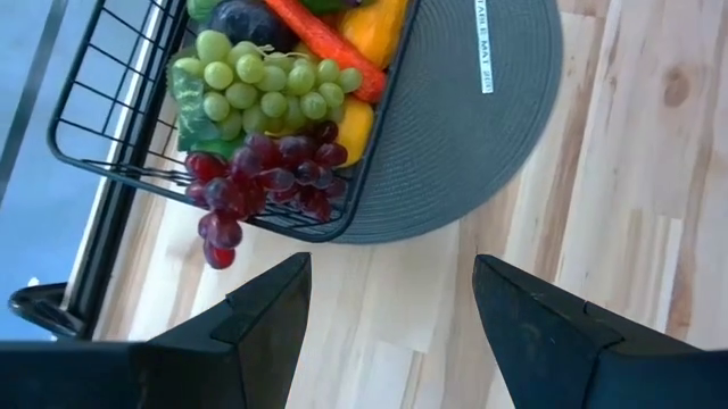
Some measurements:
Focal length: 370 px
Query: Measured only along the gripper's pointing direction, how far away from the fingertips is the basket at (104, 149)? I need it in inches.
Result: roughly 11.4 inches
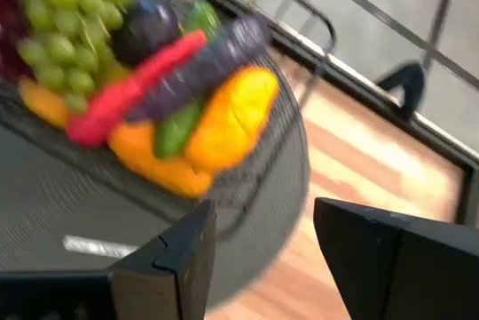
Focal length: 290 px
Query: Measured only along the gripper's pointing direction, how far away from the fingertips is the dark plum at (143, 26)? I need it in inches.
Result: roughly 6.2 inches
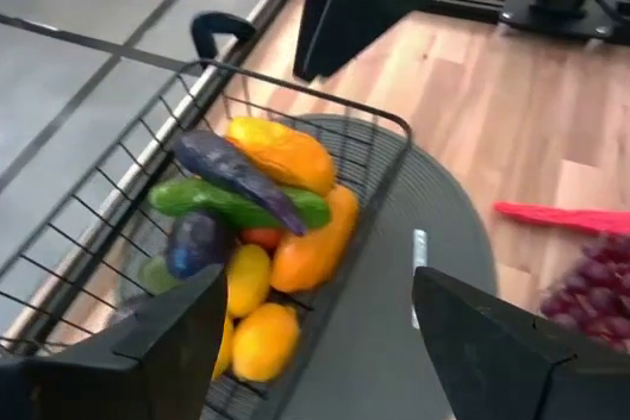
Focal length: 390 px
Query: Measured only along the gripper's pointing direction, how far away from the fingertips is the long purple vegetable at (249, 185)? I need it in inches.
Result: roughly 7.8 inches
